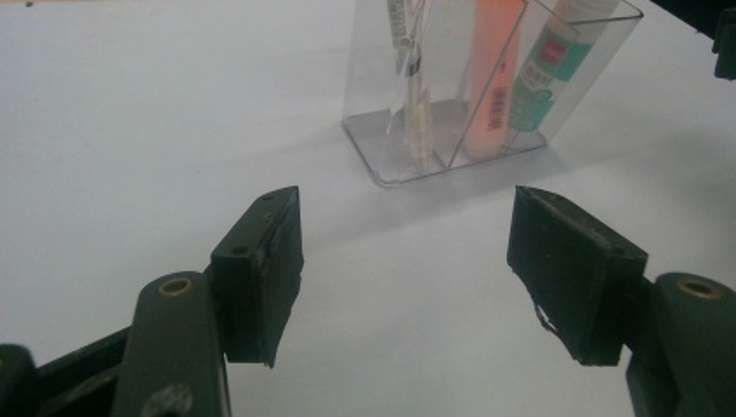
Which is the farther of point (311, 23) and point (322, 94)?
point (311, 23)

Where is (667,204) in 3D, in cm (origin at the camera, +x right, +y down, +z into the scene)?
(18.5, -0.3, 23.1)

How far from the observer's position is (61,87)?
8.46 inches

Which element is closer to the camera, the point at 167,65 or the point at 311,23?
the point at 167,65

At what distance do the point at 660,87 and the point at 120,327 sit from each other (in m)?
0.420

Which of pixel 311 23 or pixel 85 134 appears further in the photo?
pixel 311 23

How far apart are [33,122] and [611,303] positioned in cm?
26.2

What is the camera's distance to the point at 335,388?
140 mm

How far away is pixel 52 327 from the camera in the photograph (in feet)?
0.453

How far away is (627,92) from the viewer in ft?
1.016

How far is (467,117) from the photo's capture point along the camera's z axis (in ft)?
0.599

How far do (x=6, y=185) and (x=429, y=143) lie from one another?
0.651 ft

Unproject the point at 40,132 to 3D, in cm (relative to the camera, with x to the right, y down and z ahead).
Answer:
(-16.9, -3.9, 19.2)

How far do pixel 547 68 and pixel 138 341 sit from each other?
19.1 cm

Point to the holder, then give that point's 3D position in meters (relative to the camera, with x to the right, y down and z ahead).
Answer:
(382, 164), at (0.008, -0.023, 0.198)

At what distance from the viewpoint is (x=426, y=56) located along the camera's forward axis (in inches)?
5.59

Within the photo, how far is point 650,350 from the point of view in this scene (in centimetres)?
6.2

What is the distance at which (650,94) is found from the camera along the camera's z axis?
314mm
